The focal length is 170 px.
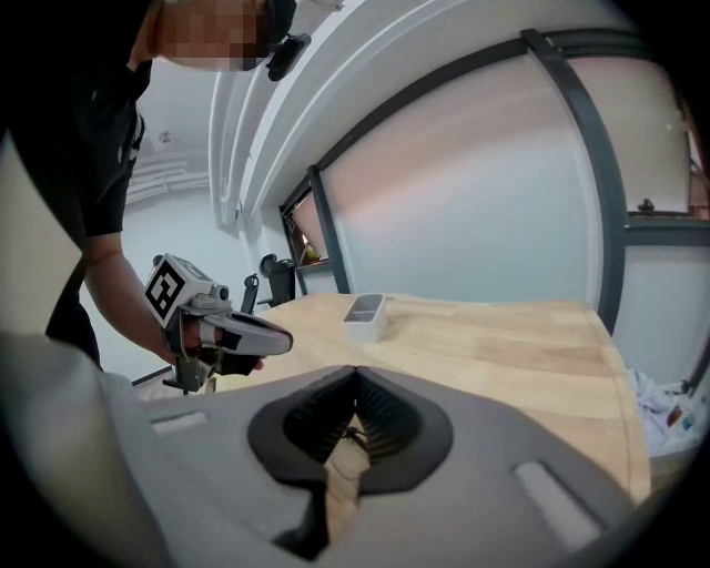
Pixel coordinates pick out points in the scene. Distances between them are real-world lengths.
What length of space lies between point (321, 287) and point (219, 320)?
1894 mm

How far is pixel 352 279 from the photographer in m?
1.51

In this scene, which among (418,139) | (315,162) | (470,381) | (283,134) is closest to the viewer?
(470,381)

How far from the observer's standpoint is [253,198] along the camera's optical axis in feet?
6.24

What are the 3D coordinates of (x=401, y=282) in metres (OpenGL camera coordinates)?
(0.309, 0.004, -1.128)

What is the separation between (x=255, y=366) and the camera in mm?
198

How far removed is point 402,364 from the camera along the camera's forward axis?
0.990 feet

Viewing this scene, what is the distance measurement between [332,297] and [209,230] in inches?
103.42

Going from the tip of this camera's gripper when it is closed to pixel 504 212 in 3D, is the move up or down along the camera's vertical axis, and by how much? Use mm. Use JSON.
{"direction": "up", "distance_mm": 370}

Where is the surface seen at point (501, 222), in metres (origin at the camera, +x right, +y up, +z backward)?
(0.663, 0.276, -0.593)

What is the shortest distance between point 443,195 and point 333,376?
0.95 m

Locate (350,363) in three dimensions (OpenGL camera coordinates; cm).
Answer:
(-1.4, -17.6, -34.4)

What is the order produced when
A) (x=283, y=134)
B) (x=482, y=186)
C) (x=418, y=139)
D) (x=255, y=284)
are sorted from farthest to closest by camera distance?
(x=255, y=284)
(x=283, y=134)
(x=418, y=139)
(x=482, y=186)

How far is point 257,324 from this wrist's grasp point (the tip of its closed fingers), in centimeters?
16.7

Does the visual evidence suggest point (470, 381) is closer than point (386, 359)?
Yes

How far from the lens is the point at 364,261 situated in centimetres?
132.6

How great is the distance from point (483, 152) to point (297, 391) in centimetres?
100.0

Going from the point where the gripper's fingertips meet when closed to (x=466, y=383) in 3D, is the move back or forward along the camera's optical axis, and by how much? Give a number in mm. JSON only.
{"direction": "forward", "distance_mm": 105}

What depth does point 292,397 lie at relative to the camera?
0.06 m

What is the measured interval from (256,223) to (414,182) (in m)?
2.20

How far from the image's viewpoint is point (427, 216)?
848mm

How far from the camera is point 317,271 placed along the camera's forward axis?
6.395 ft

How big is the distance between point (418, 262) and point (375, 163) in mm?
702

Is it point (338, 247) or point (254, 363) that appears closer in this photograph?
point (254, 363)

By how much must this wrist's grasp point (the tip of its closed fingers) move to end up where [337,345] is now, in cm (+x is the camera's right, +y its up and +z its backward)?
(-4.3, -11.6, -32.6)

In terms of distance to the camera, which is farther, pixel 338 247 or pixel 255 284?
pixel 255 284

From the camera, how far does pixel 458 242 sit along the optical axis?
77.3cm
